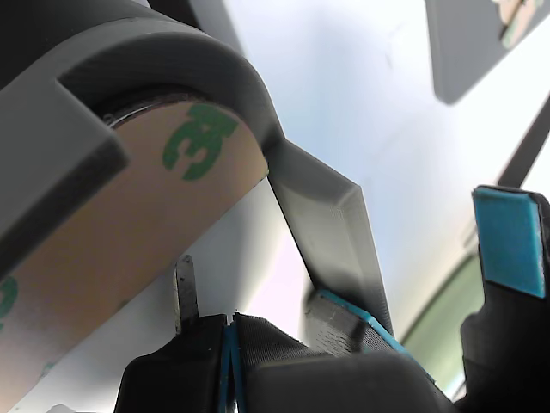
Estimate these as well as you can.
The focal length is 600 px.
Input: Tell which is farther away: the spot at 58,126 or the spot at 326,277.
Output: The spot at 326,277.
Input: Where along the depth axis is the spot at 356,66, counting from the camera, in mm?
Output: 267 mm.
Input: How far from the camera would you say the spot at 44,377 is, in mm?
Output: 99 mm.
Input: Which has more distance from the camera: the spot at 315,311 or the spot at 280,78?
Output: The spot at 280,78.
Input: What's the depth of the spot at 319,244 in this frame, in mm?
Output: 128 mm.
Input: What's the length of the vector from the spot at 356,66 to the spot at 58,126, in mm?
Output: 214 mm.
